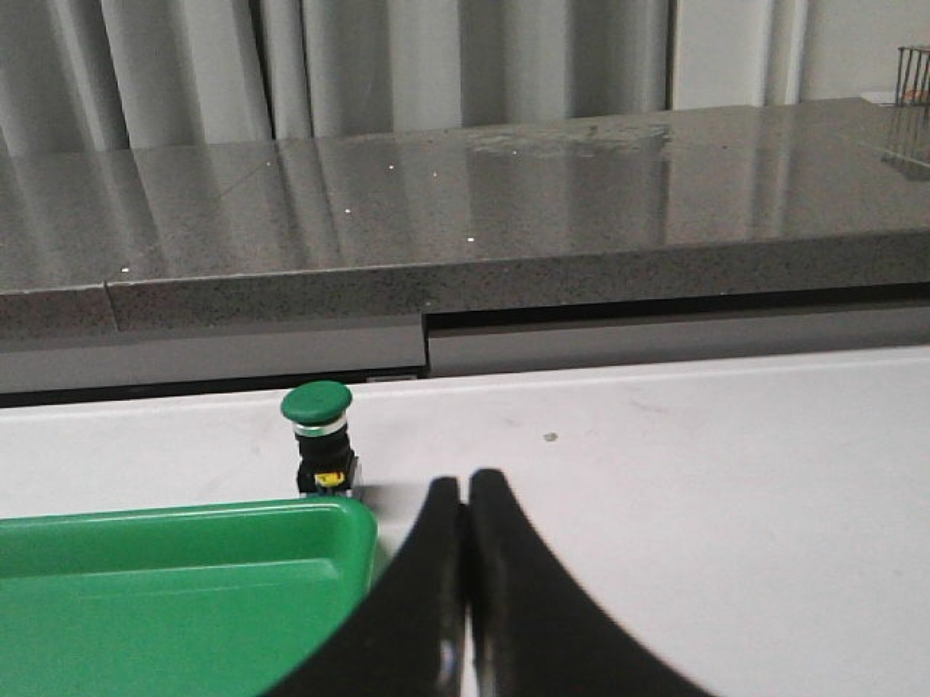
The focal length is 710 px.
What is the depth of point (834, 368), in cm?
54.0
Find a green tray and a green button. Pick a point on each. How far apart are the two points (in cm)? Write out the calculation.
Green tray: at (205, 598), depth ≈ 37.0 cm
Green button: at (314, 402), depth ≈ 38.9 cm
Difference in the image plane ≈ 11.1 cm
Depth difference = 38.9 - 37.0 = 1.9 cm
Straight-line distance = √(difference in the image plane² + depth difference²) = √(11.1² + 1.9²) = 11.3 cm
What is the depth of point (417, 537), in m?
0.091
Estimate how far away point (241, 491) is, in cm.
45.0
